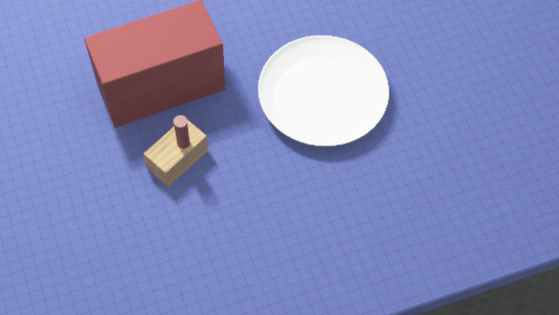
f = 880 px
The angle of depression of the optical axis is 61°.
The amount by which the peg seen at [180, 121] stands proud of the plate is 4.5 cm.
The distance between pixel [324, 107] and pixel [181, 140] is 18.2 cm.
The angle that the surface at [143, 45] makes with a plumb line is 90°.
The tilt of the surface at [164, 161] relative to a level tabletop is 1°.
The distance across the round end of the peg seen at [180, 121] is 1.4 cm.
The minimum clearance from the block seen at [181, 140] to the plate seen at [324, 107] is 7.5 cm.
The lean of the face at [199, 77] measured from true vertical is 0°.
